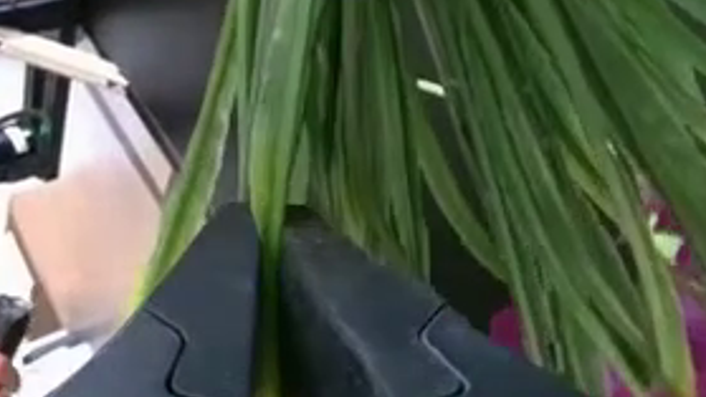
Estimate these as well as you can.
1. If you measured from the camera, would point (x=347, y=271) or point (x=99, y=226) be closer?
Point (x=347, y=271)
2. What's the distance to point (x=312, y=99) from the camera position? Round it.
11 cm
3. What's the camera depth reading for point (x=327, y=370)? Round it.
8 cm
